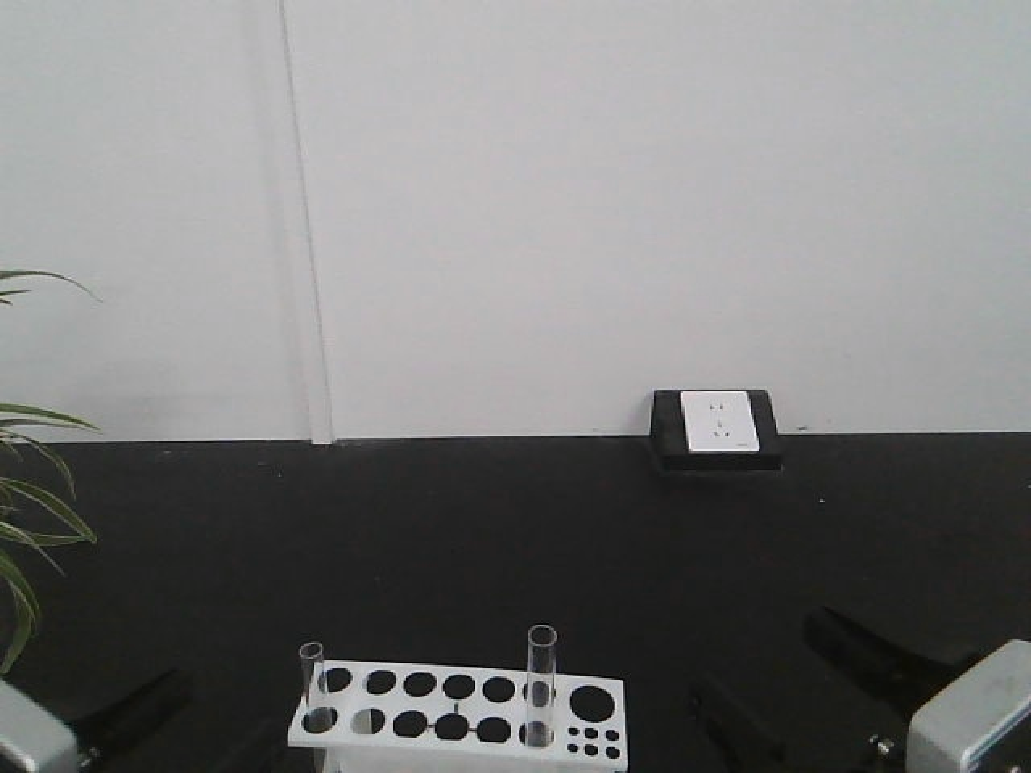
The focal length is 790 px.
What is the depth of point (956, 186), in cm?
92.5
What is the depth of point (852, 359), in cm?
102.8
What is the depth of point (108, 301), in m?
0.972
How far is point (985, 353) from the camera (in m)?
1.011
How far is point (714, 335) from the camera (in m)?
0.997
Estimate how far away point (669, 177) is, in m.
0.919
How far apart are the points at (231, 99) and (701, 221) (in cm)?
55.3
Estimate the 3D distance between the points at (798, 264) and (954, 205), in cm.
18.7
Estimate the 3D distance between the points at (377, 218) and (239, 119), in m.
0.184
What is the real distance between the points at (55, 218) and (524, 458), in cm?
62.2
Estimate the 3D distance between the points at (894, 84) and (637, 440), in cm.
51.1
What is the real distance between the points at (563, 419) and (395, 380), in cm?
22.5
